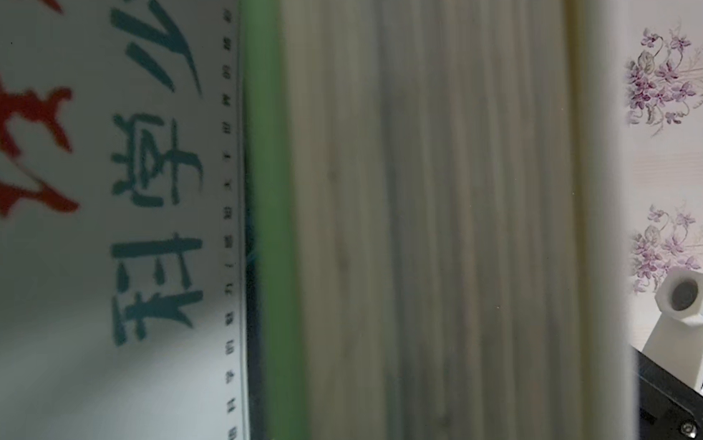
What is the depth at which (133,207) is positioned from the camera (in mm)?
103

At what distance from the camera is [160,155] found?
10.8cm

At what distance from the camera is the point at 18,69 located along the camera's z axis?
83 millimetres

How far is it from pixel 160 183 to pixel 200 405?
46mm

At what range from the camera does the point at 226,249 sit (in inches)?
4.94

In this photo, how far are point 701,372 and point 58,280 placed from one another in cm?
32.9

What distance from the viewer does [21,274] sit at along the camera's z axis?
0.272 ft

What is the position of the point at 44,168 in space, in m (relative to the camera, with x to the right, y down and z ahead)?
(-0.045, -0.008, 0.087)

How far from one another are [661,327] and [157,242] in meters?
0.31

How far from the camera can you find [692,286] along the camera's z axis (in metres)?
0.28

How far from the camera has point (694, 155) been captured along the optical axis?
531 mm

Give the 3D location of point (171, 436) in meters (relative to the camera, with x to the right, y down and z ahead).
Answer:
(-0.034, 0.040, 0.109)

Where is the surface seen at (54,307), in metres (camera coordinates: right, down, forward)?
(-0.043, 0.012, 0.087)

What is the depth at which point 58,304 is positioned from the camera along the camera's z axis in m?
0.09

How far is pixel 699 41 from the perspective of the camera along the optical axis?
508 mm
